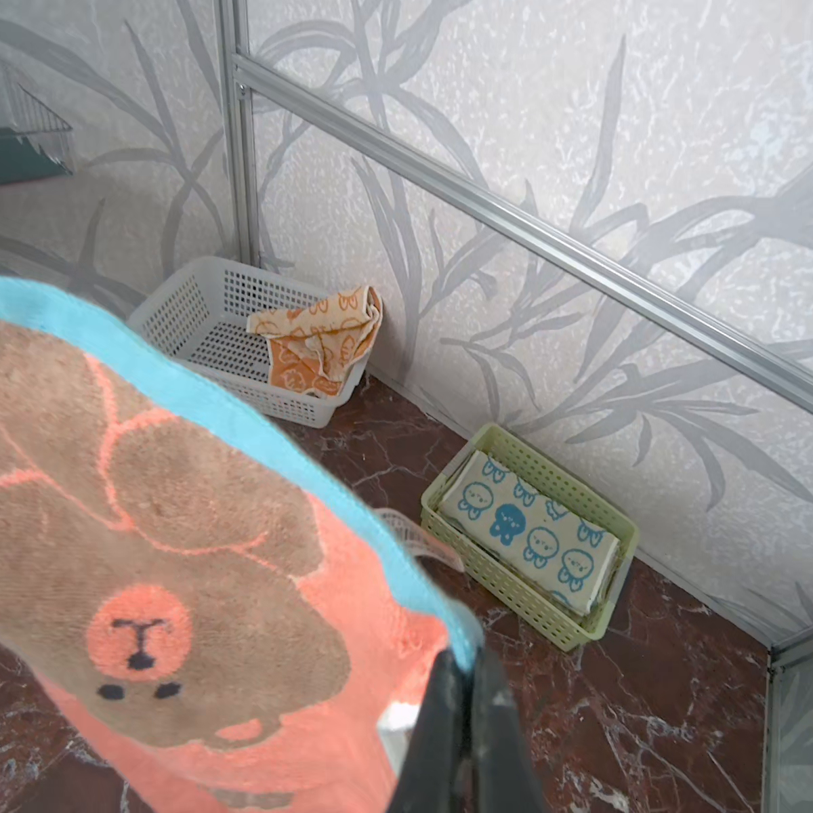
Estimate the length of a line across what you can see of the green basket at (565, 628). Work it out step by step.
Physical size ≈ 22.4 cm
Edge pixels: (491, 591), (579, 481)
Apparent size = √((579 - 491)² + (591 - 481)²) = 141 px
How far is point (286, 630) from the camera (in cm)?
15.1
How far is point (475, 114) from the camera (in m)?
0.61
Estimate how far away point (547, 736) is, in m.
0.58
